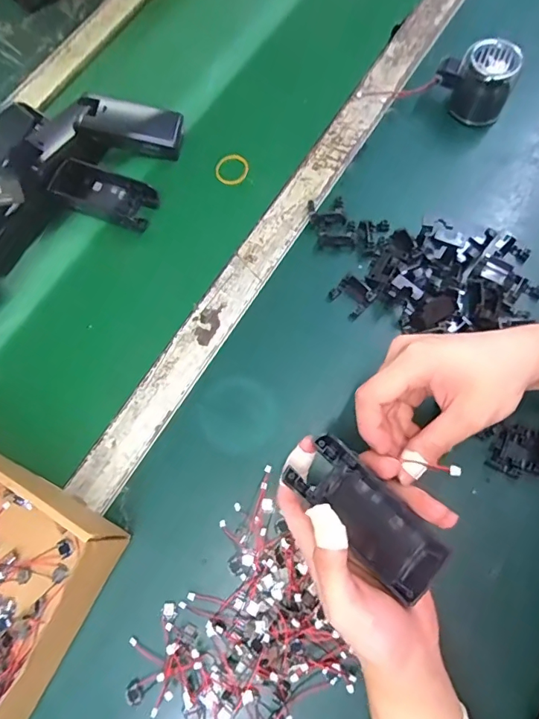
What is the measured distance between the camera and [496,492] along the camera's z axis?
37.7 centimetres

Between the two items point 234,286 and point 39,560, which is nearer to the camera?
point 39,560

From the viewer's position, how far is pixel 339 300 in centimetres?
43.3

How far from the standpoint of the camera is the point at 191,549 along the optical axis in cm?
36.9

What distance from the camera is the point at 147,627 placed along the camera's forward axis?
35.3 centimetres

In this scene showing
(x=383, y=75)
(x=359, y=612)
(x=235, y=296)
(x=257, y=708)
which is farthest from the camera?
(x=383, y=75)

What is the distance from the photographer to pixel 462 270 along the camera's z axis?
421mm

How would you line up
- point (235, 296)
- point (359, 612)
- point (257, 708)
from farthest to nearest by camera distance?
point (235, 296) > point (257, 708) > point (359, 612)

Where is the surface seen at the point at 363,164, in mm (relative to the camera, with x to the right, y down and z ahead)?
(98, -203, 478)

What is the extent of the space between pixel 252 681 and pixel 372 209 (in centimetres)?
41.6

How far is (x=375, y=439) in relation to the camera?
29.5cm

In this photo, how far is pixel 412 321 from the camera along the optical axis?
0.412 metres

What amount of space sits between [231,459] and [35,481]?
0.157m

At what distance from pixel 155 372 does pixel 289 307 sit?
13.9cm

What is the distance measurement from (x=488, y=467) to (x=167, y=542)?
0.887ft

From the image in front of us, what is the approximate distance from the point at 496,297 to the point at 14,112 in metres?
0.465

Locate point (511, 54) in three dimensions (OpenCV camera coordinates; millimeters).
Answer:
(235, -296, 447)

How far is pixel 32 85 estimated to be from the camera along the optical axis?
53.0 centimetres

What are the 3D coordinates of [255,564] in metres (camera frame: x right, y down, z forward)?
(-0.011, 0.161, 0.360)

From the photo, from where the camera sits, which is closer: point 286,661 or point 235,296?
point 286,661

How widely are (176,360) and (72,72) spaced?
0.384 meters

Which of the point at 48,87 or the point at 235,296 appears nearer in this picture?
the point at 235,296

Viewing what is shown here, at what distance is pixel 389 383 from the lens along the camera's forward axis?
0.286m
